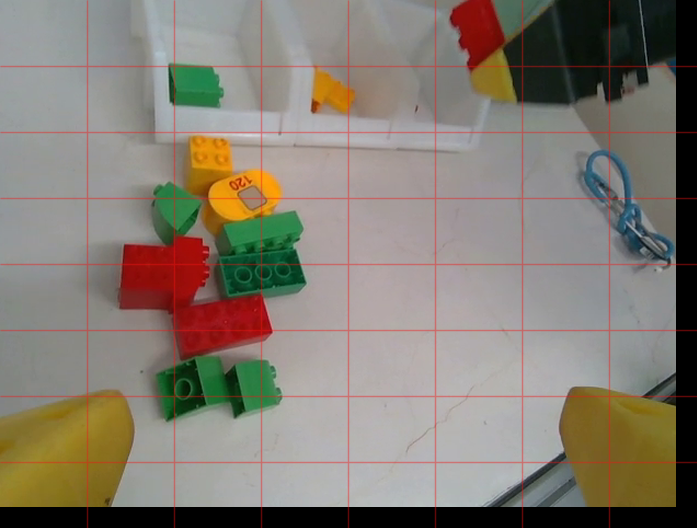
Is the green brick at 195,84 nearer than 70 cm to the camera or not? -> Yes
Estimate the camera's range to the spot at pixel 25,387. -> About 25.1 cm
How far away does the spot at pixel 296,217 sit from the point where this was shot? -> About 35.4 cm
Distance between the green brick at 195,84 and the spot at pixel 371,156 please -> About 19.5 cm
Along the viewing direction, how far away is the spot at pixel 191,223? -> About 33.4 cm
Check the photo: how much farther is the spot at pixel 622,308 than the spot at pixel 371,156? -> About 7.9 cm
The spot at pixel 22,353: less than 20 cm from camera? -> No
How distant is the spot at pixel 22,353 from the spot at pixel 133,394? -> About 6.9 cm
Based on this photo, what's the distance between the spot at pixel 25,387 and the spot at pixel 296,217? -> About 21.1 cm
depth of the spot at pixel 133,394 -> About 27.3 cm
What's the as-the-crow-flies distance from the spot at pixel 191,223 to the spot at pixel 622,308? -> About 53.7 cm
